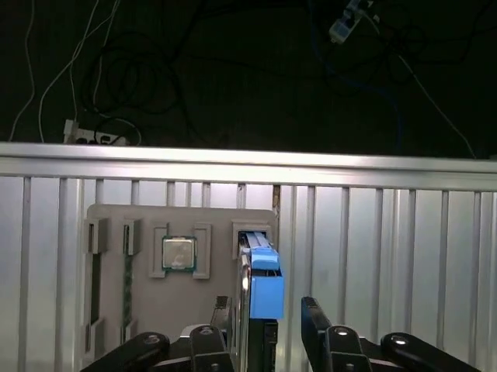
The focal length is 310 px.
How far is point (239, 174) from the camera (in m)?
0.348
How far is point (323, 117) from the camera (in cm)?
119.9
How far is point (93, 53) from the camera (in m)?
1.169
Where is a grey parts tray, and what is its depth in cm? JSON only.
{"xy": [140, 290], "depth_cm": 33.4}
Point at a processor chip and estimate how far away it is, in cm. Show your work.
Position in the image: (178, 248)
Opposite edges: (178, 236), (178, 270)
Apparent span = 270 − 236 = 34 px
Actual span ≈ 3.6 cm
Depth = focal length × actual span / apparent span = 310 × 3.6 / 34 = 32.8 cm
